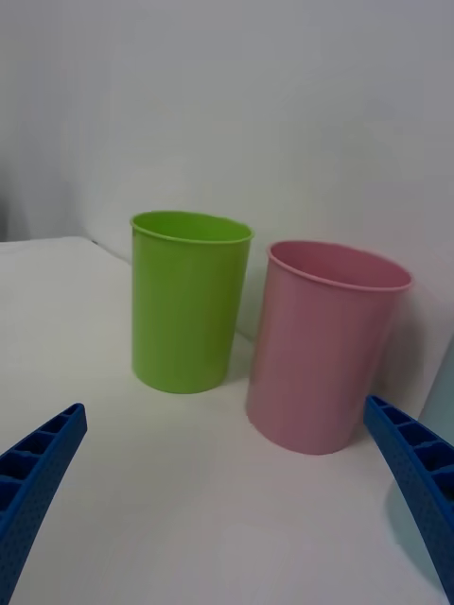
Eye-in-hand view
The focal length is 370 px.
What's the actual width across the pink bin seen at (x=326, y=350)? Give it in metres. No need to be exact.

About 0.14 m.

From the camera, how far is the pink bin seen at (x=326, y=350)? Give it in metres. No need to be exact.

About 0.39 m.

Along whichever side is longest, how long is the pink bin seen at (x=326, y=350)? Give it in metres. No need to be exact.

About 0.26 m.

